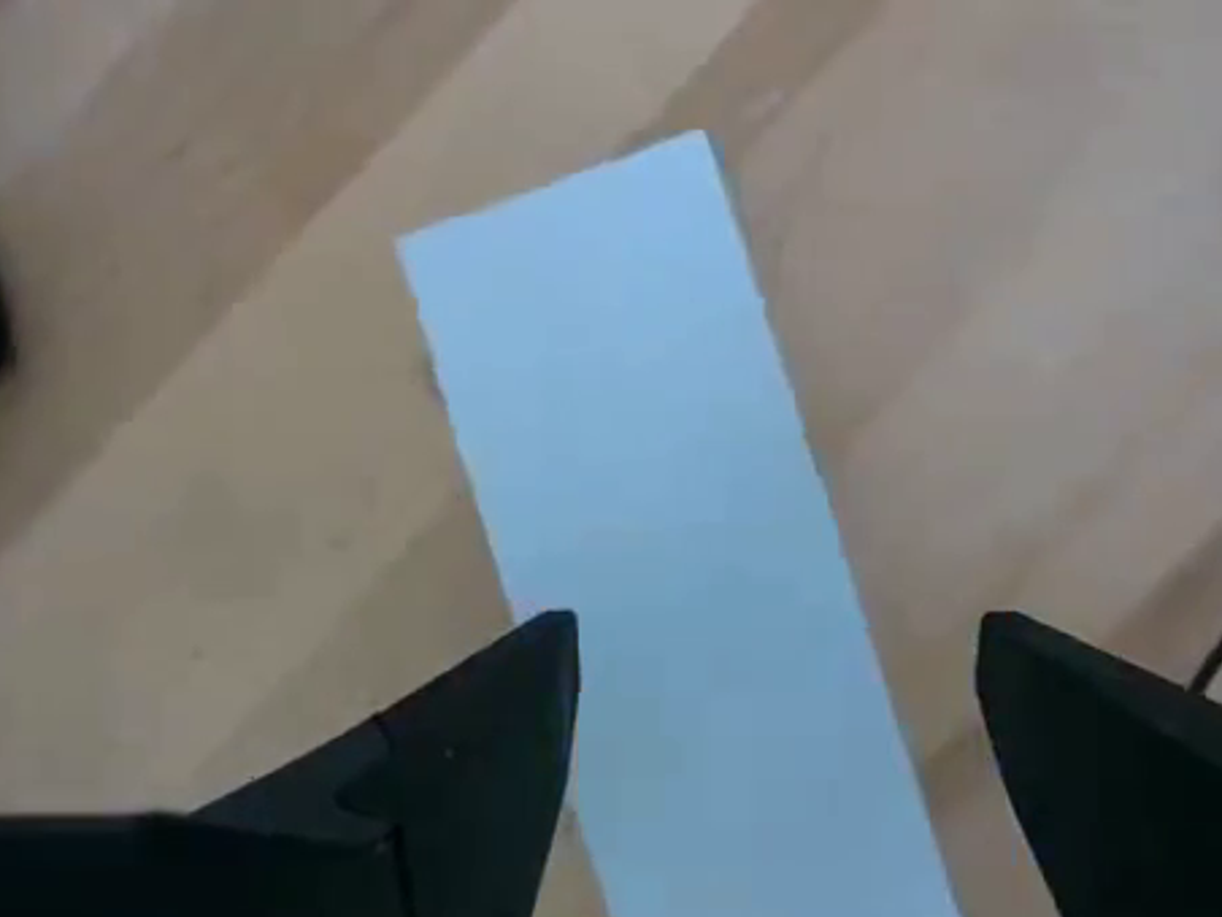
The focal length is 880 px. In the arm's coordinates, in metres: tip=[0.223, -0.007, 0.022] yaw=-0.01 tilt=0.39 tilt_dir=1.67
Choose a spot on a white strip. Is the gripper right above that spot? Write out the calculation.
White strip: at (650, 496)
Going straight down, the gripper lands at: (746, 626)
Error right in the image ≈ -0.014 m
Error up in the image ≈ 0.020 m
Image right, in the arm's axes = (cos(yaw), sin(yaw)) = (cos(-0.01), sin(-0.01)) = (1.000, -0.010)
Image up, in the arm's axes = (-sin(yaw), cos(yaw)) = (0.010, 1.000)
Move = error right * image right + error up * image up = -0.014 * (1.000, -0.010) + 0.020 * (0.010, 1.000) = (-0.014, 0.020) m
Goal = tip + move = (0.223, -0.007) + (-0.014, 0.020) = (0.209, 0.013) m
Length of the move = sqrt((-0.014)^2 + 0.020^2) = 0.024 m
Lined up (within 0.02 m)? 0.024 >= 0.02, so no
